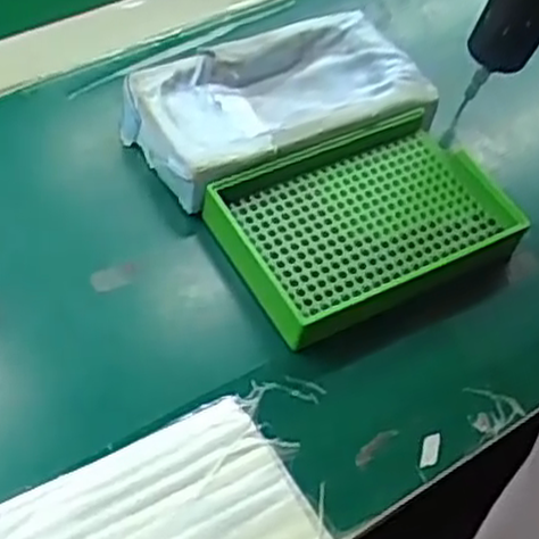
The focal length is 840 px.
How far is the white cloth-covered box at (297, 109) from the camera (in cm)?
45.8
